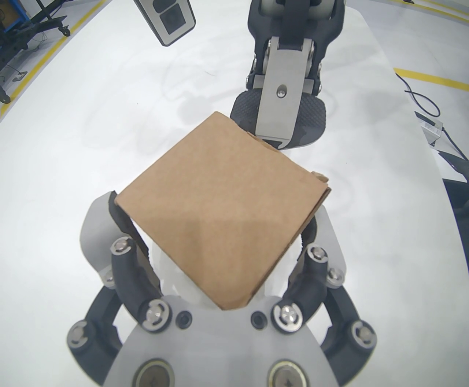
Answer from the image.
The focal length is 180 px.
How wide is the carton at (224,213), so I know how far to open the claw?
Looks like 8.3 cm.
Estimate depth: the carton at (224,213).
About 8.5 cm from the camera.
